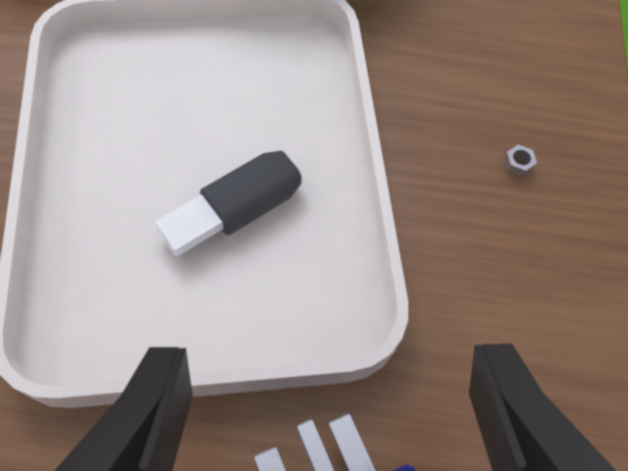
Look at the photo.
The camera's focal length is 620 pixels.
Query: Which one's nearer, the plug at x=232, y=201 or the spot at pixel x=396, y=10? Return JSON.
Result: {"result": "plug at x=232, y=201"}
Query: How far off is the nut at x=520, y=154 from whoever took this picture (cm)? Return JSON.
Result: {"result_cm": 23}
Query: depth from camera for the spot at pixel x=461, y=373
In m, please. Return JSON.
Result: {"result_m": 0.19}
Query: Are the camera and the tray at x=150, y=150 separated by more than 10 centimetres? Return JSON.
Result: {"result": true}
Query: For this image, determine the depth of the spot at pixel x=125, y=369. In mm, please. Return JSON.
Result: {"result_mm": 184}
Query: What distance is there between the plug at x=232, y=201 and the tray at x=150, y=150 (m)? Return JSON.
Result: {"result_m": 0.04}
